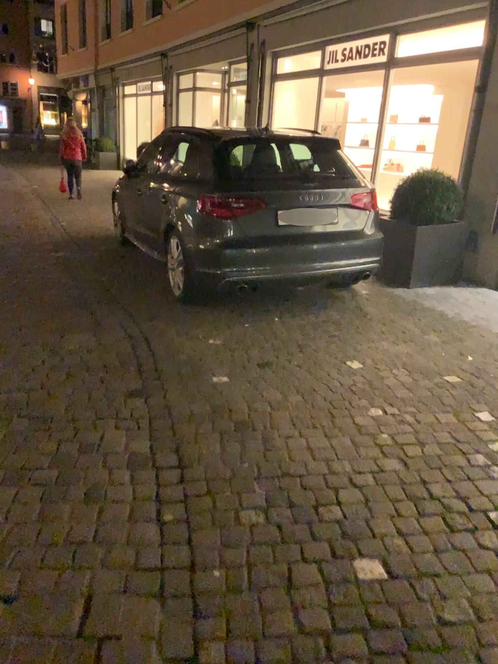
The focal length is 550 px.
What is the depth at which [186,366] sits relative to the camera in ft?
11.1

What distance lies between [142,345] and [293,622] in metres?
2.33

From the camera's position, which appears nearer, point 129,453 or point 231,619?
point 231,619

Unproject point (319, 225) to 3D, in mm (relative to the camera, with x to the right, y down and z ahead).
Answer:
(542, -756, 4203)

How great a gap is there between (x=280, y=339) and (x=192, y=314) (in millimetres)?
843

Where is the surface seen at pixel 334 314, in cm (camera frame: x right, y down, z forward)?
(68, -9, 434)

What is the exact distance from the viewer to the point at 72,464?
2.31 metres

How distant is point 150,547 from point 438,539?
3.31 ft

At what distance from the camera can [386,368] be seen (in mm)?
3387

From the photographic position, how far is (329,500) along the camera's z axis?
2148 mm

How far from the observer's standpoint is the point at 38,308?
4.25m

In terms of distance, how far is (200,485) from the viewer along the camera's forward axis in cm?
223

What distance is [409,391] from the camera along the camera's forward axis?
309 cm

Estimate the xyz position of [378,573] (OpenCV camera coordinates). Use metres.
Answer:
(0.43, 0.81, 1.80)

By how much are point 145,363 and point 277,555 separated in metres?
1.77

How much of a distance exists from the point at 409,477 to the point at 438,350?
1579 mm

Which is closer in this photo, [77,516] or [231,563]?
[231,563]

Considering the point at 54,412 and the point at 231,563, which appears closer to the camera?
the point at 231,563

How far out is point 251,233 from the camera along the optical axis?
4.05 meters

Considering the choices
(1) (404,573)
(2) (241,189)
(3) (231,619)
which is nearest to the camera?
(3) (231,619)

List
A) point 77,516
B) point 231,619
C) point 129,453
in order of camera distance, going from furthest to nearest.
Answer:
1. point 129,453
2. point 77,516
3. point 231,619

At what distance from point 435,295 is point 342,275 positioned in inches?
43.3

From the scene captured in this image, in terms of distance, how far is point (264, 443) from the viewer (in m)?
2.55
